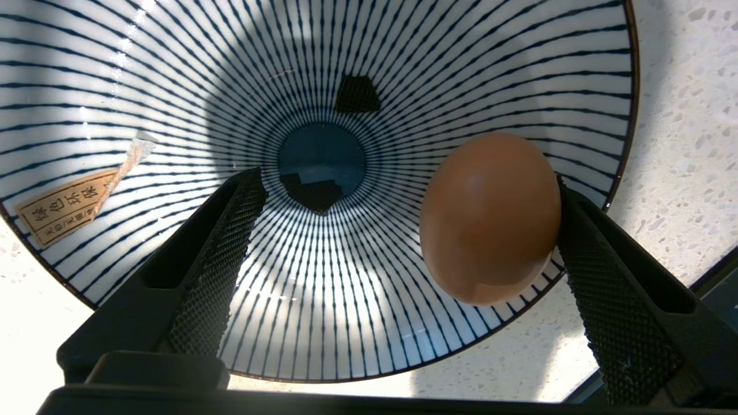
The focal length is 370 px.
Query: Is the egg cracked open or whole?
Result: It looks whole
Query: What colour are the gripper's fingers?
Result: The gripper's fingers are black.
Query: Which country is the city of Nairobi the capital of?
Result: Nairobi is the capital of Kenya.
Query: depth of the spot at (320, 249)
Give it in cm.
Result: 15.6 centimetres
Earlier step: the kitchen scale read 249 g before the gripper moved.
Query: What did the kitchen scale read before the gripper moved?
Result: The kitchen scale read 249 g.
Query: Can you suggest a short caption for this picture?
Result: Gripper holding an egg over a striped bowl
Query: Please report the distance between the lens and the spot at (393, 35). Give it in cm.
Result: 11.7 centimetres
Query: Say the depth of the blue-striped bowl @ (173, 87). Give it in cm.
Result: 12.1 centimetres
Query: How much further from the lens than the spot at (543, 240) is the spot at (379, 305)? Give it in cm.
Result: 5.3 centimetres
